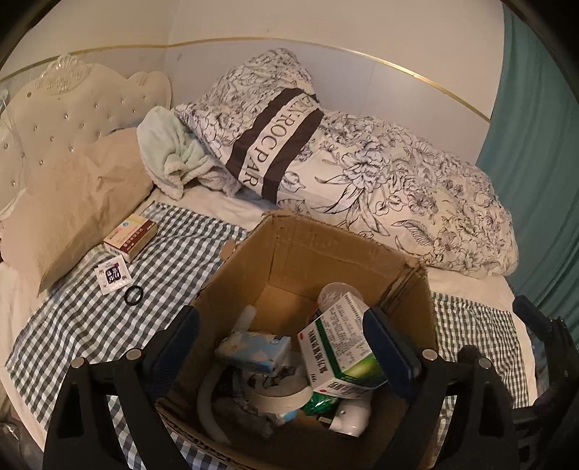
What is the distance between the camera and pixel (x=207, y=71)? [millimetres]
Answer: 1018 mm
Pixel (x=384, y=111) is how far from the camera? [millimetres]
Answer: 902 mm
Not the pixel distance, the real one: how far is pixel (x=407, y=267) from pixel (x=384, y=111)? [millimetres]
Answer: 1036 mm
Not the pixel distance, the real one: how far is pixel (x=182, y=328) from pixel (x=374, y=173)? [millimetres]
Answer: 499 mm
Tell me the distance from the viewpoint to pixel (x=141, y=250). [millimetres]
Answer: 383 mm
Would you say pixel (x=182, y=328) is behind pixel (x=301, y=416), depth-wise, from the camera's view? Write 1 for yes and 0 for no.
Answer: 0
Let me know the depth of pixel (x=407, y=267). [millimetres]
Answer: 268 mm
So how far is pixel (x=207, y=71) from pixel (x=301, y=416)? [millimetres]
Answer: 1618 mm
